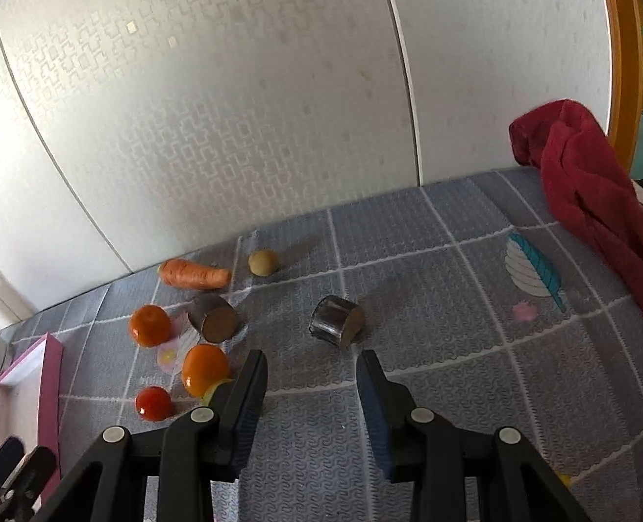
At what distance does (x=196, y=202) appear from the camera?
0.32m

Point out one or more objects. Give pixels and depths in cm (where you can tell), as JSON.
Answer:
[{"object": "smooth round orange", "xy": [150, 325], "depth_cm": 23.6}, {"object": "shiny red tomato", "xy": [154, 402], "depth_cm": 18.4}, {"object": "small dull yellowish ball", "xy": [264, 263], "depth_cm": 27.1}, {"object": "red folded cloth", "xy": [611, 230]}, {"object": "stubby cut cylinder", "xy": [336, 325], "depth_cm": 19.2}]

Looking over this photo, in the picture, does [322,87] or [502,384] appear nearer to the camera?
[502,384]

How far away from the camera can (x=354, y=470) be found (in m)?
0.14

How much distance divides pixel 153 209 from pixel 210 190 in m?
0.08

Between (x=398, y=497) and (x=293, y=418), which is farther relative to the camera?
(x=293, y=418)

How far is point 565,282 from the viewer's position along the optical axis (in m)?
0.19

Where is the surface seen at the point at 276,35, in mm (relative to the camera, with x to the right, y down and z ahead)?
(-38, -205, 214)

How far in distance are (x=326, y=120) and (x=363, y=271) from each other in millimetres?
154

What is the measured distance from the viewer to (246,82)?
0.790 feet

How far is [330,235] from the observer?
0.992 feet

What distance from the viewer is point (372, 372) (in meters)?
0.10

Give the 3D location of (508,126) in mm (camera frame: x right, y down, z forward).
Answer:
(227, -166, 288)

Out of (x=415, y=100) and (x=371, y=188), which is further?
(x=371, y=188)

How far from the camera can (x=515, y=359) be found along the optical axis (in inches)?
6.45

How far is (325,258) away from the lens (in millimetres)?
280

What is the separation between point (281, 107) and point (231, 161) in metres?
0.08

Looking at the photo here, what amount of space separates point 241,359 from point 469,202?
269 millimetres
